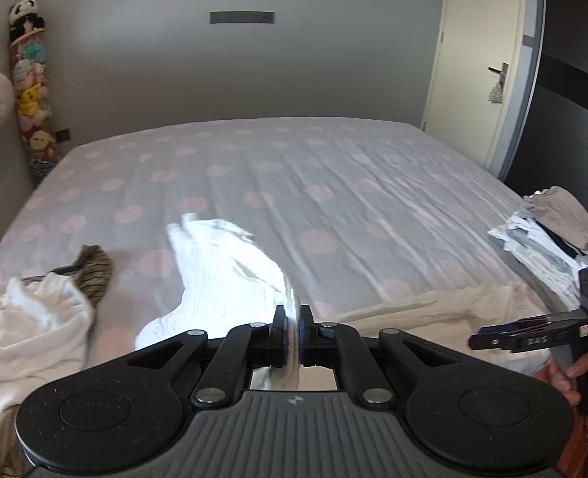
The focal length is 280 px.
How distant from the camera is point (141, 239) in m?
0.486

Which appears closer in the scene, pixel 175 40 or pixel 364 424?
pixel 364 424

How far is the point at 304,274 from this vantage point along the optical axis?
46.4cm

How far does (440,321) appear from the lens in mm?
384

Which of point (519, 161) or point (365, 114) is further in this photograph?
point (365, 114)

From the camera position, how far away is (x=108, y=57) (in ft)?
4.082

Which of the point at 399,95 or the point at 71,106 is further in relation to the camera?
the point at 399,95

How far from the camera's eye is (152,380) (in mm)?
59

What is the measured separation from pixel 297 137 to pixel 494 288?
0.822 m

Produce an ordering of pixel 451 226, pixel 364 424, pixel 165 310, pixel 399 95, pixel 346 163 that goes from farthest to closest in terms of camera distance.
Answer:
pixel 399 95
pixel 346 163
pixel 451 226
pixel 165 310
pixel 364 424

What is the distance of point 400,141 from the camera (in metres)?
1.089

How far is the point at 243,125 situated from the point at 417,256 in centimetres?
86.0

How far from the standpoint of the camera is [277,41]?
1.568 m

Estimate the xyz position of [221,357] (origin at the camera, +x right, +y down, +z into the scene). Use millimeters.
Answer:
(-21, 35, 76)

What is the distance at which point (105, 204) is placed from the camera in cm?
56.7

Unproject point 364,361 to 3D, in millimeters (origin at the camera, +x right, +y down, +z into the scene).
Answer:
(20, 35, 74)

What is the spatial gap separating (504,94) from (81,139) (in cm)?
303.8

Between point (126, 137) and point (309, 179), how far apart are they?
812 millimetres

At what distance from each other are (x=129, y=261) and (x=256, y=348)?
446mm

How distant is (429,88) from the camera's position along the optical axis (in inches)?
80.88

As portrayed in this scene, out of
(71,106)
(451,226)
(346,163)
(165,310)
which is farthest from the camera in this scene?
(71,106)

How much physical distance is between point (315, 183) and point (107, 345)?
22.97 inches

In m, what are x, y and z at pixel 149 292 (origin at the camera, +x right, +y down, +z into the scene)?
(-0.229, 0.083, 0.399)
